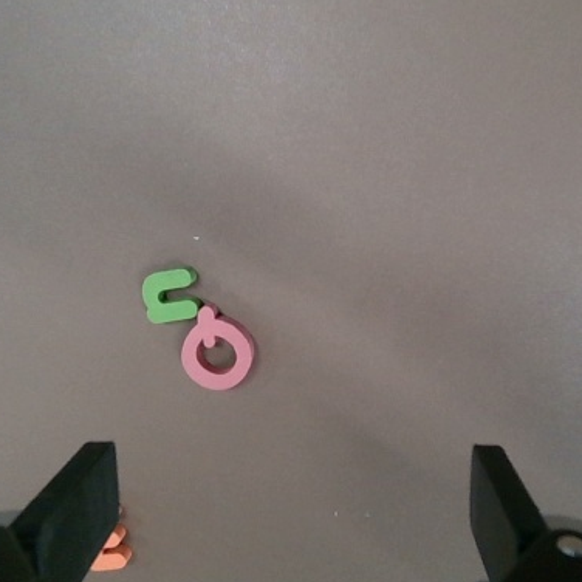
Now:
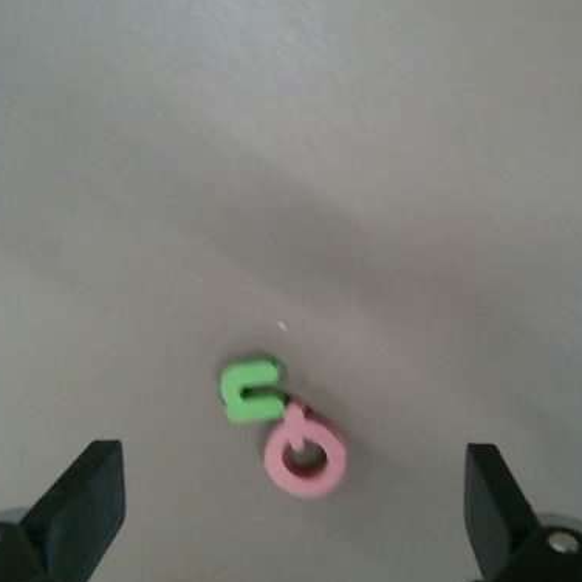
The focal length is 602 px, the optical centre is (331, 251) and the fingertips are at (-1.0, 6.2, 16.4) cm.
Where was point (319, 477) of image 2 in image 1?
[228, 370]
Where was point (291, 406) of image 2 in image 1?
[204, 308]
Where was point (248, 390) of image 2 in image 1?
[167, 295]
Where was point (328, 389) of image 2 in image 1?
[238, 295]
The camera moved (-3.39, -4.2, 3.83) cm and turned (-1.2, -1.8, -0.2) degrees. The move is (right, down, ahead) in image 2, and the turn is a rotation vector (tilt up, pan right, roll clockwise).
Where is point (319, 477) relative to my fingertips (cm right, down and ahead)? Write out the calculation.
Match in image 1: (228, 370)
Lens distortion: small
With the camera's turn undone = (228, 370) rotated by (1.2, 1.8, 0.2) degrees = (247, 356)
Disparity in y = 356 - 477 = -121 px
Pixels from centre = 356 - 251 = 105 px
Depth = (focal length * move down - pixels from centre * move ahead) / disparity = (602 * (-4.2) - 105 * 3.83) / (-121) = (-2528.4 - 402.15) / (-121) = -2930.55 / (-121) = 24.2 cm
Right of the camera = (x - centre x) * depth / focal length = (319 - 331) * 24.2 / 602 = -0.5 cm
Down from the camera = (y - centre y) * depth / focal length = (477 - 251) * 24.2 / 602 = 9.1 cm
Offset = (right, down, depth) - fingertips = (-0.5, 9.1, 24.2) - (-1.0, 6.2, 16.4) = (0.5, 2.9, 7.8) cm
Is that point where the fingertips would close? no
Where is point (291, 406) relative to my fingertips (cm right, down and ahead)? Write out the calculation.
Match in image 1: (204, 308)
Lens distortion: small
With the camera's turn undone = (204, 308) rotated by (1.2, 1.8, 0.2) degrees = (224, 295)
Disparity in y = 295 - 406 = -111 px
Pixels from centre = 295 - 251 = 44 px
Depth = (focal length * move down - pixels from centre * move ahead) / disparity = (602 * (-4.2) - 44 * 3.83) / (-111) = (-2528.4 - 168.52) / (-111) = -2696.92 / (-111) = 24.3 cm
Right of the camera = (x - centre x) * depth / focal length = (291 - 331) * 24.3 / 602 = -1.6 cm
Down from the camera = (y - centre y) * depth / focal length = (406 - 251) * 24.3 / 602 = 6.3 cm
Offset = (right, down, depth) - fingertips = (-1.6, 6.3, 24.3) - (-1.0, 6.2, 16.4) = (-0.6, 0.1, 7.9) cm
Is that point where the fingertips would close? no
